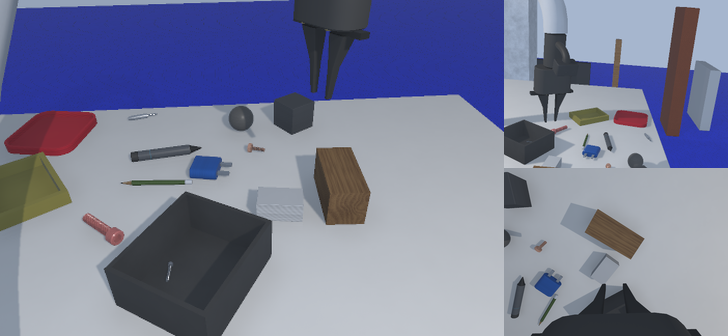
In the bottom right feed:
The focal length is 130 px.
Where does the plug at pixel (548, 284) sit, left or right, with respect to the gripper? left
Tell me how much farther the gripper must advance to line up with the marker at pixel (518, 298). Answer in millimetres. 141mm
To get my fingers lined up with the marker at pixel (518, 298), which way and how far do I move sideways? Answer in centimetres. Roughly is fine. 22cm left
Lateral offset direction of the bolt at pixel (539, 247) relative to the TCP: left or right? left
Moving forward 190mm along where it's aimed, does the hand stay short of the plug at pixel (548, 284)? no
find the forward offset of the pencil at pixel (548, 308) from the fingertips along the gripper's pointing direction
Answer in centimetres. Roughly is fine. 15cm
